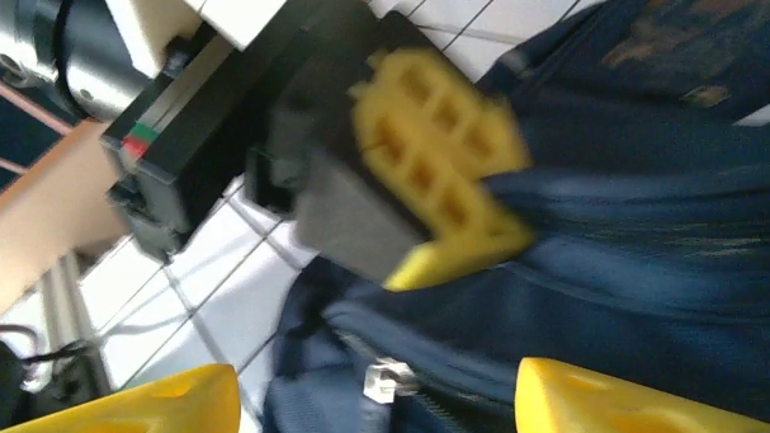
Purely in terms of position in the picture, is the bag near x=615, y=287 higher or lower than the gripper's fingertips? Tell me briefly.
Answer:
The bag near x=615, y=287 is higher in the picture.
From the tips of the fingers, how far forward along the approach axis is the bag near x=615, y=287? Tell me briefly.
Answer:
Estimated 34 millimeters.
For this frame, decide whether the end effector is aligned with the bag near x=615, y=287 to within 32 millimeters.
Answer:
no
